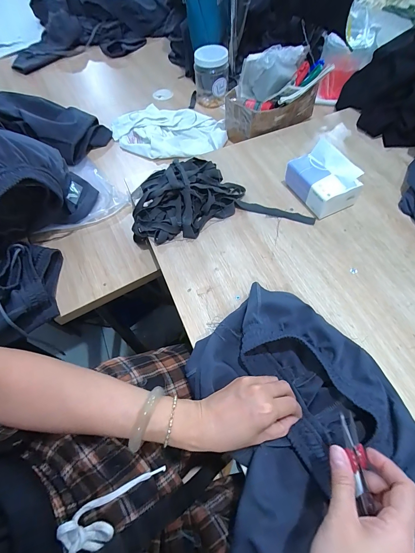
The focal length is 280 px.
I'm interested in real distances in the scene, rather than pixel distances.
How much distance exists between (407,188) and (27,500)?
29.01 inches

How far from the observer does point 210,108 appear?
829 millimetres

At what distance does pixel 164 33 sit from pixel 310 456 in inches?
56.16

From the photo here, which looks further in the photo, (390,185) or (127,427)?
(390,185)

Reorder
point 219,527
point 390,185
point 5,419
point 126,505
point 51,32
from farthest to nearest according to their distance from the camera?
1. point 51,32
2. point 390,185
3. point 219,527
4. point 126,505
5. point 5,419

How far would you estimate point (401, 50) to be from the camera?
58.9cm

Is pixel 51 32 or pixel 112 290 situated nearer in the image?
pixel 112 290

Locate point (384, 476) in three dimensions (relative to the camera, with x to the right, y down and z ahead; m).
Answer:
(0.164, 0.185, 0.257)

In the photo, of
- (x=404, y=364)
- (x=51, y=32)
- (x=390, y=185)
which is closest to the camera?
(x=404, y=364)

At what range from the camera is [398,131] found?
0.613m

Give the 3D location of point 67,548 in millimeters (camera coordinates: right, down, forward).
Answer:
(-129, 251, 257)

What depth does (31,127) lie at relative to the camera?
0.685 m

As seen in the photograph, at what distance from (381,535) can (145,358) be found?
0.337 metres

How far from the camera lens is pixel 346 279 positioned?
1.535ft

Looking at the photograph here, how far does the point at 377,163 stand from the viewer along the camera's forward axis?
612 millimetres

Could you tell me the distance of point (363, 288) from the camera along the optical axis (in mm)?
458

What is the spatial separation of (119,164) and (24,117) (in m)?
0.253

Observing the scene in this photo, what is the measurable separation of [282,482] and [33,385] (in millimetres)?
295

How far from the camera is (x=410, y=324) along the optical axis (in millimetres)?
422

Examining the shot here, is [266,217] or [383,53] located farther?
[383,53]

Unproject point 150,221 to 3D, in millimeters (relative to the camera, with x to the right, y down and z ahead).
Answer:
(-107, -104, 523)

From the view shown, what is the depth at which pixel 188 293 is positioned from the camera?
1.525 ft

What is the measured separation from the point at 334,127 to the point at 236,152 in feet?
0.898
